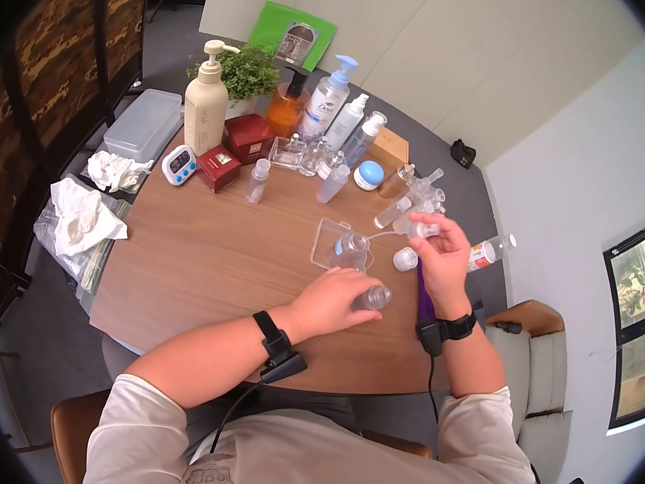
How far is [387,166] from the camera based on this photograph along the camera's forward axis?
2.239 feet

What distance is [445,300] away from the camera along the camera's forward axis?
13.01 inches

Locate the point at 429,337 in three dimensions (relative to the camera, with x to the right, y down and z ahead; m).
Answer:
(0.164, 0.148, 0.340)

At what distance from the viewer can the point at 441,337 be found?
0.35 meters

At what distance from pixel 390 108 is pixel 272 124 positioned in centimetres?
221.5

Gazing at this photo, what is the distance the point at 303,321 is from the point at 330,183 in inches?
10.25

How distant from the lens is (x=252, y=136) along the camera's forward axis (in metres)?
0.49

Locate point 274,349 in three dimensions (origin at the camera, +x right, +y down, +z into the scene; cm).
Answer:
(-6.5, 14.3, 30.4)

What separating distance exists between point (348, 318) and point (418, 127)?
2.42 m

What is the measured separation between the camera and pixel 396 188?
58.1 centimetres

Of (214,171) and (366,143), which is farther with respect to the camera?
(366,143)

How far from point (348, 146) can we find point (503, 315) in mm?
1079

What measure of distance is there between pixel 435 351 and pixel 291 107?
513 mm

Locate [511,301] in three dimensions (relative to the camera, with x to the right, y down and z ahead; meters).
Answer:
(1.802, 0.570, 1.834)

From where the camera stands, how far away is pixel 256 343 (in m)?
0.30

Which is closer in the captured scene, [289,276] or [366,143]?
[289,276]

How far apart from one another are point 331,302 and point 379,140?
1.622 ft

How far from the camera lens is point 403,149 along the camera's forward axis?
67.2 cm

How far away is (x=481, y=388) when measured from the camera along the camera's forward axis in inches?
12.11

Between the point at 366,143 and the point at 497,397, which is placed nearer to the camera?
the point at 497,397

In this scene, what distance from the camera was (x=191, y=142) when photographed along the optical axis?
0.38m
